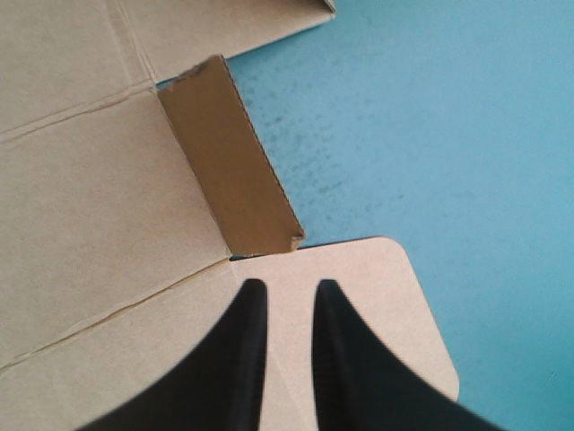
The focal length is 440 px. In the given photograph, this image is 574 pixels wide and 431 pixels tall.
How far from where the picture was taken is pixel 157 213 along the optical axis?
23.3 cm

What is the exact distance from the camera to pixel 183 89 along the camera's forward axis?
0.658ft

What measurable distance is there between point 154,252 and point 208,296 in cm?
3.8

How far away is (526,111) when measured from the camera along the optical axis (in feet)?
0.964

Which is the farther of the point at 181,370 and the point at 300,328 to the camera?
the point at 300,328

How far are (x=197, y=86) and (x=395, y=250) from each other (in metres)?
0.158

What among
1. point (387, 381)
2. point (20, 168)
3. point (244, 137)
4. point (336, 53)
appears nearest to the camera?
point (387, 381)

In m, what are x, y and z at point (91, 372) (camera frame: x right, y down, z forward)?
(-0.100, 0.091, 0.230)

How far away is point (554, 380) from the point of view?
1.036 ft

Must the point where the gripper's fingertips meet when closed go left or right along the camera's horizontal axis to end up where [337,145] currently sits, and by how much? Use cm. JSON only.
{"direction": "right", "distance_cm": 2.9}

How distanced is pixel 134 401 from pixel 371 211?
0.715ft

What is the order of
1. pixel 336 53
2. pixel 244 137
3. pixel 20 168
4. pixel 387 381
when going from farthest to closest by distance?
1. pixel 336 53
2. pixel 20 168
3. pixel 244 137
4. pixel 387 381

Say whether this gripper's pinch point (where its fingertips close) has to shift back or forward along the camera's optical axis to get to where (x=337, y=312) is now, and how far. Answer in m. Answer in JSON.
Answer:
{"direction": "back", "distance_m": 0.024}

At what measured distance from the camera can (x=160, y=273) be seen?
9.27 inches

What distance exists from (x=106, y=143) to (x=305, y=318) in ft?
0.481

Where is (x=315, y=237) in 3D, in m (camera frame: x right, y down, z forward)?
(0.017, 0.025, 0.261)

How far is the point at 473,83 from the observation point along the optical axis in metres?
0.282

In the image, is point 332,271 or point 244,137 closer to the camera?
point 244,137

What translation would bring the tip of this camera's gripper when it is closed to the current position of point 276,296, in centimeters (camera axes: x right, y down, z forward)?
(-0.7, 2.7, 13.3)

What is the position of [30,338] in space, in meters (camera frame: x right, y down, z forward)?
(-0.126, 0.071, 0.221)

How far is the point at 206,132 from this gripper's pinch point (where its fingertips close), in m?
0.105

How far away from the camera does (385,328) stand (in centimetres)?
27.7

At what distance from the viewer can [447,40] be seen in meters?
0.276

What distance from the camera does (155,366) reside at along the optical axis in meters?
0.239

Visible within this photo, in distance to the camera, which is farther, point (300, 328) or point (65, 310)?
point (300, 328)

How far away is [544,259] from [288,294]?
182 mm

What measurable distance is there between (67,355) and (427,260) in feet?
0.693
